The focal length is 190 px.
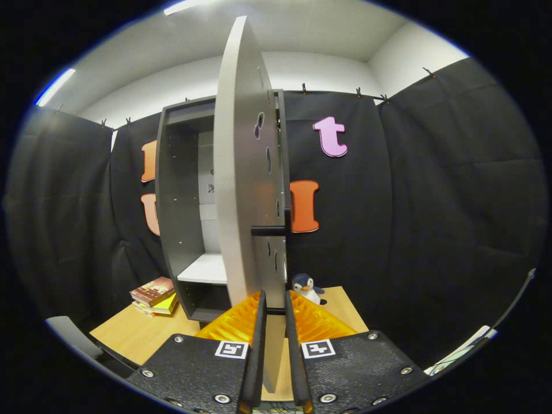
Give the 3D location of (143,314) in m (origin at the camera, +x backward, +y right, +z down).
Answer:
(-0.556, -0.615, 0.558)

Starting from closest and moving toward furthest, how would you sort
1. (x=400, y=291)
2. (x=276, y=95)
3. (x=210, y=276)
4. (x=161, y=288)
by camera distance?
(x=276, y=95) → (x=210, y=276) → (x=161, y=288) → (x=400, y=291)

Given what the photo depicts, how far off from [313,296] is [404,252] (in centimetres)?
60.9

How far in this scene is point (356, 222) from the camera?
3.058 ft

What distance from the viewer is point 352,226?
0.94 meters

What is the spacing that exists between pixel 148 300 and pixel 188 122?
0.80m

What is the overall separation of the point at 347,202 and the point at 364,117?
1.950 ft

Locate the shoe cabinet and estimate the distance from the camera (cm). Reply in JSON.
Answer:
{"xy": [180, 201], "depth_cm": 56.6}

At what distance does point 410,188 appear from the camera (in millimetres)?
827

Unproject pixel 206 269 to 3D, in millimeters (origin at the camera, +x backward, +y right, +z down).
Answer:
(-537, -220, 227)

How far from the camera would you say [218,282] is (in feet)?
1.52

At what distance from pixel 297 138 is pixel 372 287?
1.08 m

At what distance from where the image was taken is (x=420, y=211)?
2.555ft

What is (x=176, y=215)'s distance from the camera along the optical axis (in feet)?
1.76

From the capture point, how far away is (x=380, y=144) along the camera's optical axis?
898 millimetres

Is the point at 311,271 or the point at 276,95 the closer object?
the point at 276,95

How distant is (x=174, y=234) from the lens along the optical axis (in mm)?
513
